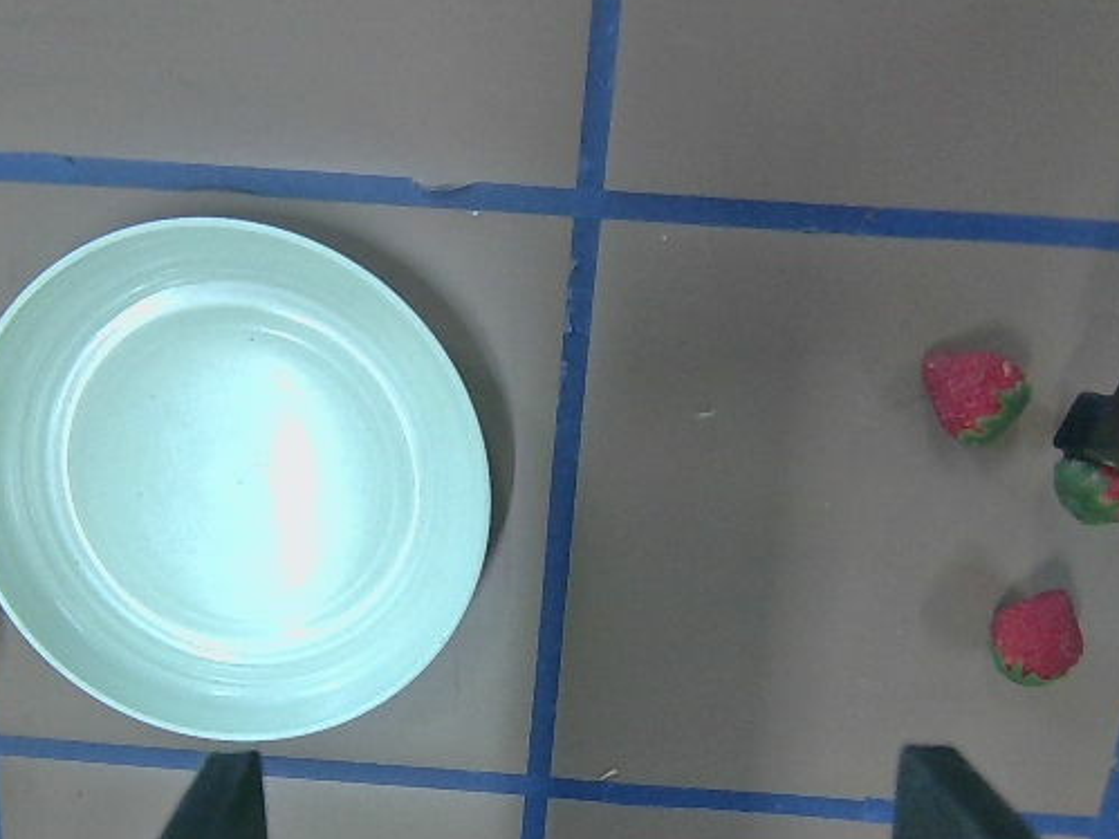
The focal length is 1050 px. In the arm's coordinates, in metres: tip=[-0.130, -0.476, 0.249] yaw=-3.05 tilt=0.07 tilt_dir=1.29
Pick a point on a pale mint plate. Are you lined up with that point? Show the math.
Pale mint plate: pixel (223, 469)
Going straight down, the gripper lands at: (563, 445)
Offset right in the picture ≈ -0.129 m
Offset up in the picture ≈ -0.007 m
Picture right, in the arm's axes = (cos(yaw), sin(yaw)) = (cos(-3.05), sin(-3.05)) = (-0.996, -0.091)
Picture up, in the arm's axes = (-sin(yaw), cos(yaw)) = (0.091, -0.996)
Move = offset right × picture right + offset up × picture up = -0.129 × (-0.996, -0.091) + (-0.007) × (0.091, -0.996) = (0.128, 0.019) m
New position = tip + move = (-0.130, -0.476) + (0.128, 0.019) = (-0.002, -0.457) m
Distance to move = √(0.128² + 0.019²) = 0.129 m
Lined up (within 0.02 m)? 0.129 ≥ 0.02, so no
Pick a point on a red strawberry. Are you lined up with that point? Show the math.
Red strawberry: pixel (981, 391)
Going straight down, the gripper lands at: (563, 445)
Offset right in the picture ≈ 0.143 m
Offset up in the picture ≈ 0.023 m
Picture right, in the arm's axes = (cos(yaw), sin(yaw)) = (cos(-3.05), sin(-3.05)) = (-0.996, -0.091)
Picture up, in the arm's axes = (-sin(yaw), cos(yaw)) = (0.091, -0.996)
Move = offset right × picture right + offset up × picture up = 0.143 × (-0.996, -0.091) + 0.023 × (0.091, -0.996) = (-0.140, -0.036) m
New position = tip + move = (-0.130, -0.476) + (-0.140, -0.036) = (-0.270, -0.512) m
Distance to move = √((-0.140)² + (-0.036)²) = 0.145 m
Lined up (within 0.02 m)? 0.145 ≥ 0.02, so no
